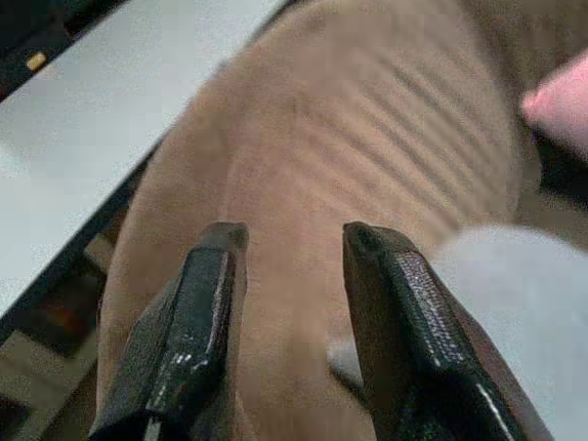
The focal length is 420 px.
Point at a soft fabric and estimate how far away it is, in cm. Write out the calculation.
Position in the image: (368, 110)
Edges: (203, 88), (441, 241)
Size in the image = √((441 - 203)² + (241 - 88)²) = 283 px
Physical size ≈ 25.8 cm
Depth = focal length × physical size / size in the image = 420 × 25.8 / 283 = 38.3 cm
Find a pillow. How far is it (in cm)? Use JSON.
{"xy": [554, 108], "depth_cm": 43.7}
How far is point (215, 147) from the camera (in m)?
0.342
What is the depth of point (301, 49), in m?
0.408
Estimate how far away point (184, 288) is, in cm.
6.7
